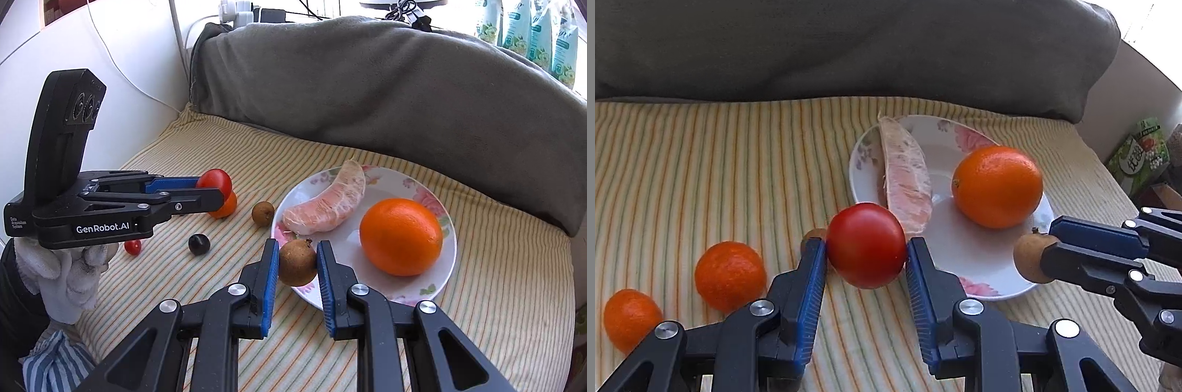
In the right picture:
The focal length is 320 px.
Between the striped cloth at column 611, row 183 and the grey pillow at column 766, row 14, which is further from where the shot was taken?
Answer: In this photo, of the grey pillow at column 766, row 14 and the striped cloth at column 611, row 183, the more distant one is the grey pillow.
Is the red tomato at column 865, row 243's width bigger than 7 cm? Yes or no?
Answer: No
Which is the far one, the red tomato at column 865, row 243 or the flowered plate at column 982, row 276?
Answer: As for the red tomato at column 865, row 243 and the flowered plate at column 982, row 276, the farther away is the flowered plate.
